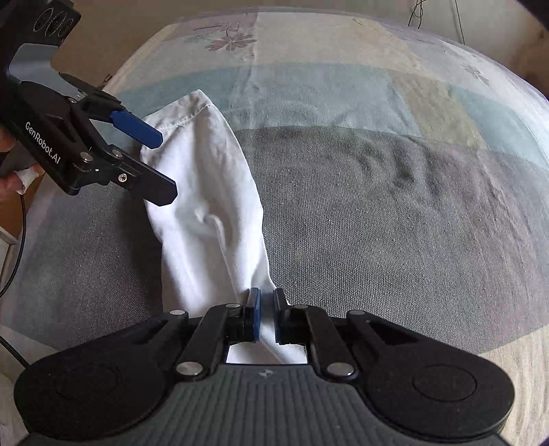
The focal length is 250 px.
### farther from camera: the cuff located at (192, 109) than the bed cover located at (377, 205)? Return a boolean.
true

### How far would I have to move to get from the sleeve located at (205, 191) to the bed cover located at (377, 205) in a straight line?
14.3 centimetres

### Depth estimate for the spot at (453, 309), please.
15.6 centimetres

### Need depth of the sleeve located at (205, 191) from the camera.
19.5 centimetres

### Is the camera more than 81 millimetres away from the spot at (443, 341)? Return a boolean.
true

